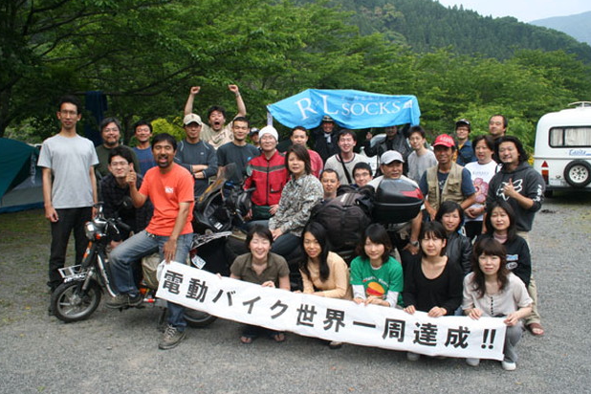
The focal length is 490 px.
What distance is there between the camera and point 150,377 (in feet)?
11.4

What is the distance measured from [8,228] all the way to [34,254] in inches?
115

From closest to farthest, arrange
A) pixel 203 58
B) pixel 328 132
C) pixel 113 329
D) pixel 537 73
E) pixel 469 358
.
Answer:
pixel 469 358 → pixel 113 329 → pixel 328 132 → pixel 203 58 → pixel 537 73

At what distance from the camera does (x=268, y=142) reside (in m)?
4.80

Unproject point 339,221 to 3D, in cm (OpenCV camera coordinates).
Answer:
(37, 20, 410)

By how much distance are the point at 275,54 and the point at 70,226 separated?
7.08m

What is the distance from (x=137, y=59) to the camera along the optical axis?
11150mm

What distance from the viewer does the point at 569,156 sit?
40.4 feet

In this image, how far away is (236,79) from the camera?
10601mm

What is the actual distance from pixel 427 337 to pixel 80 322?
307 centimetres

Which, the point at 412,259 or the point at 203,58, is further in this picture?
the point at 203,58

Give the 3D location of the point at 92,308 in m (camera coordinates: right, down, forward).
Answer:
(-1.90, 1.04, 4.56)

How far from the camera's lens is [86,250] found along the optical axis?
4799 millimetres

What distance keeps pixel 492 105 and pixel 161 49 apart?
727 inches

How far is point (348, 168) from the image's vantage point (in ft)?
18.3

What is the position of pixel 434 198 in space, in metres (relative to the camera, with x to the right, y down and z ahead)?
(1.39, 0.01, 4.88)

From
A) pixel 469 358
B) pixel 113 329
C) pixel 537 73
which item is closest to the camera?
pixel 469 358

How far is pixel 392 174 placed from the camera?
4419 millimetres

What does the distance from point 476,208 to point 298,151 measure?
1893 millimetres

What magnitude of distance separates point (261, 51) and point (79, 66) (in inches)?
174

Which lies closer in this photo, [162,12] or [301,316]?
[301,316]

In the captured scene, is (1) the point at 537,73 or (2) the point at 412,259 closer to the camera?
(2) the point at 412,259

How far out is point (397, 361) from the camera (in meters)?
3.75
